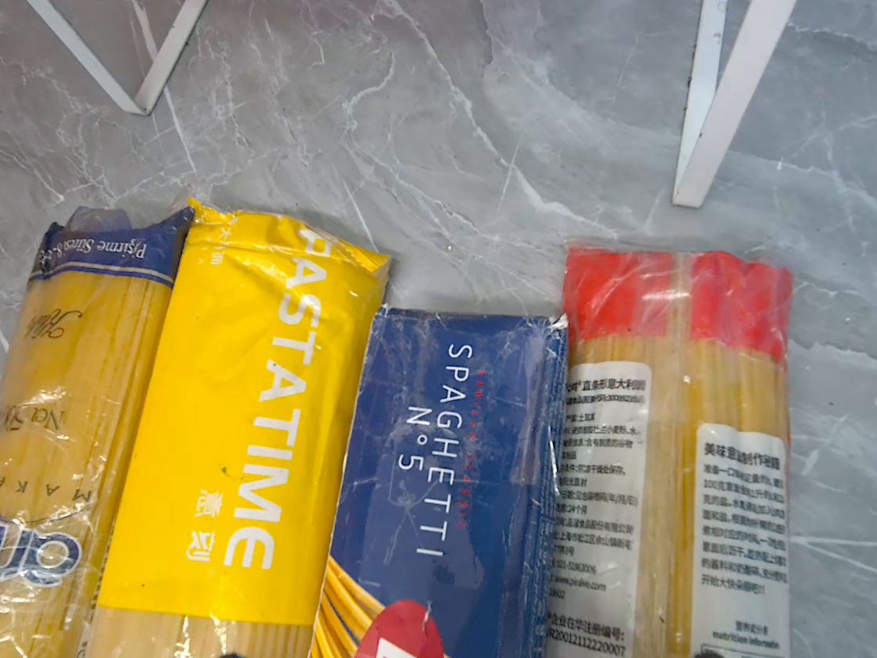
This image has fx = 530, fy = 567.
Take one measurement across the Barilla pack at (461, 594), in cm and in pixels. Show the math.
Physical size ~ 6.9 cm
Edges: (325, 583), (545, 601)
Apparent size = sqrt((545 - 325)**2 + (601 - 583)**2) = 221 px
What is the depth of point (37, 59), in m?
0.301
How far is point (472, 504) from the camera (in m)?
0.167
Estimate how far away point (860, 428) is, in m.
0.202
